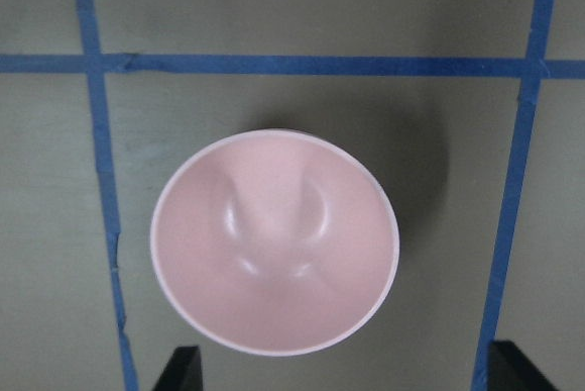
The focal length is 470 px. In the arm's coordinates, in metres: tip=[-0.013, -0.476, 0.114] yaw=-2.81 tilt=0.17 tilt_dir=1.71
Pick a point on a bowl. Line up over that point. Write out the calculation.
Bowl: pixel (274, 233)
Where the gripper would land: (335, 232)
Error right in the picture ~ -0.036 m
Error up in the picture ~ -0.004 m
Picture right, in the arm's axes = (cos(yaw), sin(yaw)) = (cos(-2.81), sin(-2.81)) = (-0.946, -0.326)
Picture up, in the arm's axes = (-sin(yaw), cos(yaw)) = (0.326, -0.946)
Move = error right * picture right + error up * picture up = -0.036 * (-0.946, -0.326) + (-0.004) * (0.326, -0.946) = (0.033, 0.016) m
New position = tip + move = (-0.013, -0.476) + (0.033, 0.016) = (0.020, -0.460) m
Length of the move = sqrt(0.033**2 + 0.016**2) = 0.037 m
Lined up before moving (within 0.02 m)? 0.037 >= 0.02, so no
